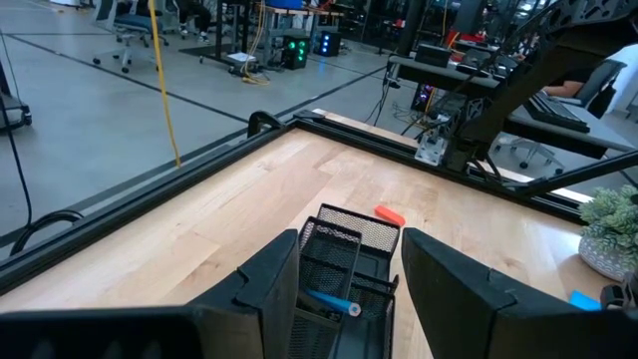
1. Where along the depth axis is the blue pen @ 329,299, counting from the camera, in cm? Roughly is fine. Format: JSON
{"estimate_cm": 22}
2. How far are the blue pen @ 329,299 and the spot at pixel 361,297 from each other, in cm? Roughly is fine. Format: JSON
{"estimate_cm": 12}
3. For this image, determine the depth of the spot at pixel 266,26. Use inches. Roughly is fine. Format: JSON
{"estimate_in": 166}
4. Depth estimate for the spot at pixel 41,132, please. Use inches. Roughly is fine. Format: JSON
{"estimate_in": 83}
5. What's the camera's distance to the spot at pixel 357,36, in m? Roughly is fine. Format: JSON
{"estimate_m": 5.25}
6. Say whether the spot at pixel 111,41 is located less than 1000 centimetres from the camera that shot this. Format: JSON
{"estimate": true}
